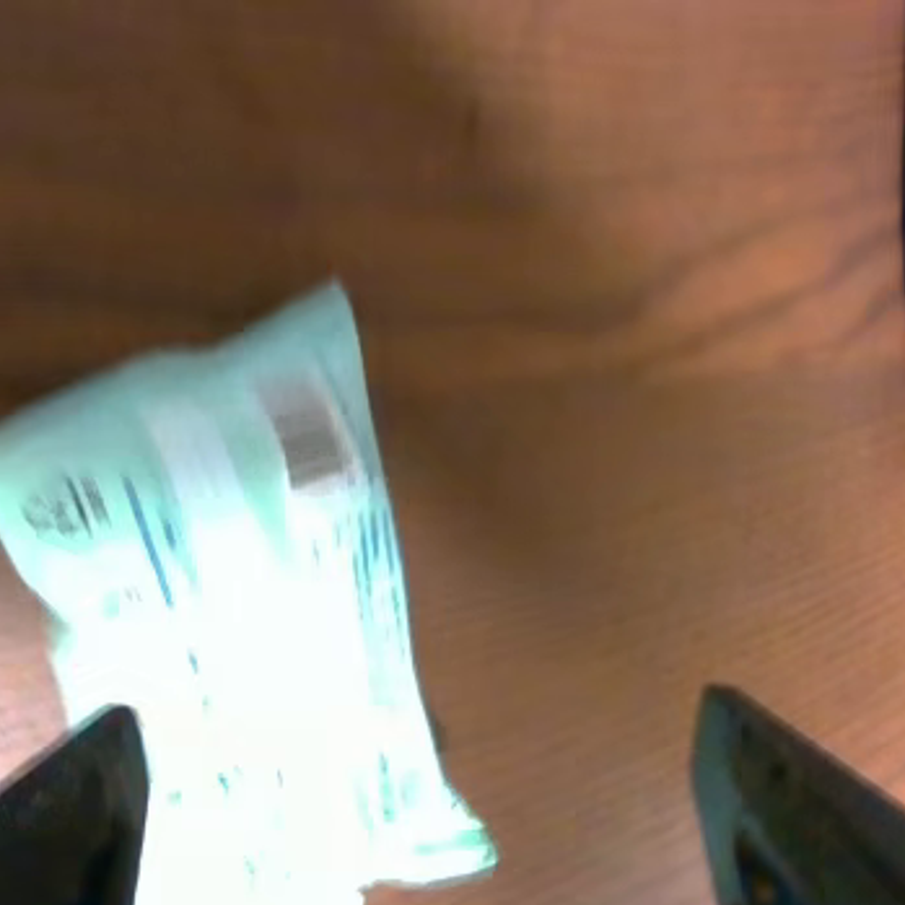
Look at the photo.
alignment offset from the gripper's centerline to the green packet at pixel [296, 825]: left by 2.5 centimetres and down by 8.5 centimetres
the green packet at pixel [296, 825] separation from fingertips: 11.2 centimetres
